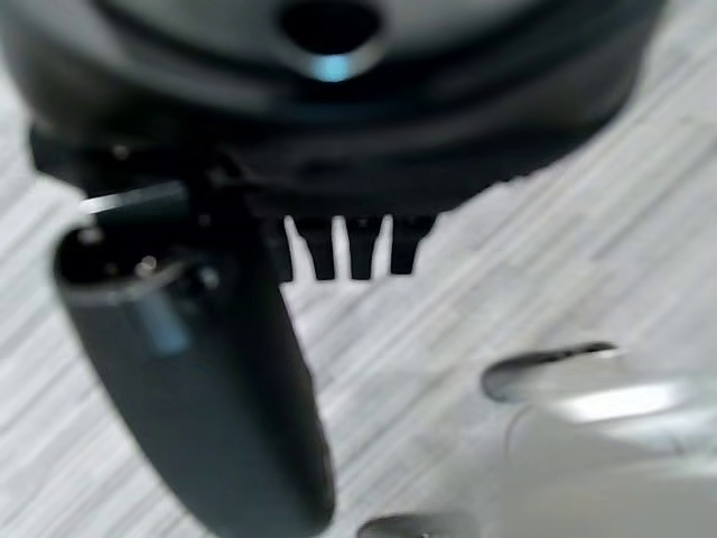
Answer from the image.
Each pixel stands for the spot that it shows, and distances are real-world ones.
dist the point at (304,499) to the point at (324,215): 0.062 meters
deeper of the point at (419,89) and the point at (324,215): the point at (324,215)
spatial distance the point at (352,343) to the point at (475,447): 0.270 meters
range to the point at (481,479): 0.564 meters
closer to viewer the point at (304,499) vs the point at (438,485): the point at (304,499)
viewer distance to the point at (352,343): 0.602 meters
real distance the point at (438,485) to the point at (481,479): 0.072 meters
